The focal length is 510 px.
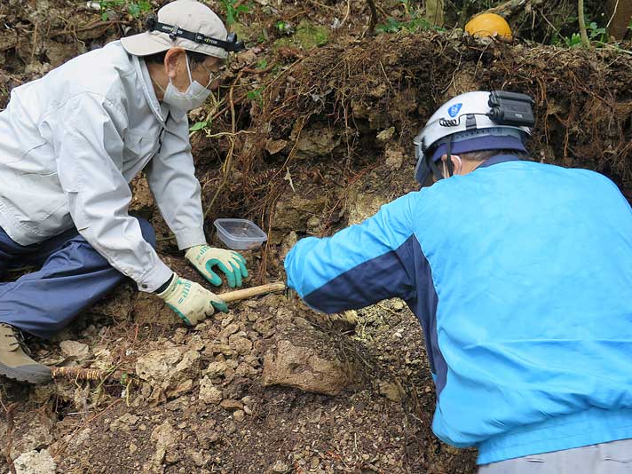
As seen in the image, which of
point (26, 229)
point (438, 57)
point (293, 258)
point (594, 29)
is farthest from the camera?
point (594, 29)

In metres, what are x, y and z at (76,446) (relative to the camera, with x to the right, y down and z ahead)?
(-1.00, 0.87, 2.11)

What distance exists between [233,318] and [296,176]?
3.81 ft

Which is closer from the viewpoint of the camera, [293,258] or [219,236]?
[293,258]

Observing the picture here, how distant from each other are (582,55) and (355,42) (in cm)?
133

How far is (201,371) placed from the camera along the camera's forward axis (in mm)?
2329

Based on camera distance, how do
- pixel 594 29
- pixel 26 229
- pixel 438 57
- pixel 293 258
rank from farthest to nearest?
pixel 594 29 > pixel 438 57 > pixel 26 229 > pixel 293 258

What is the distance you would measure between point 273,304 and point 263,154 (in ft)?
3.74

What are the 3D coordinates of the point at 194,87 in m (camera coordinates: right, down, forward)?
(-0.59, -0.73, 2.46)

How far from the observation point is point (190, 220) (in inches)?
114

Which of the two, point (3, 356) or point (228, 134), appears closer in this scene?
point (3, 356)

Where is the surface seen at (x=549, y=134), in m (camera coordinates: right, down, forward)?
(1.42, -0.62, 3.14)

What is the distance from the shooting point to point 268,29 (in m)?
3.94

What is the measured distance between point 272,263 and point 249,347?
0.81 metres

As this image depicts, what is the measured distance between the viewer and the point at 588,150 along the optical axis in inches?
121

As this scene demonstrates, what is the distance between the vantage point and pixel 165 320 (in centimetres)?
262

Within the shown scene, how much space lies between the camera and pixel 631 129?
3.02 meters

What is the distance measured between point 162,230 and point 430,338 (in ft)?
6.91

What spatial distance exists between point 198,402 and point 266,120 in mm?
1806

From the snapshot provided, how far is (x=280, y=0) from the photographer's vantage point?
4112 millimetres

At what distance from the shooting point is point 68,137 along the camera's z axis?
2.12 m

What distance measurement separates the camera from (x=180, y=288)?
246 cm

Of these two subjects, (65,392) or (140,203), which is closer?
(65,392)
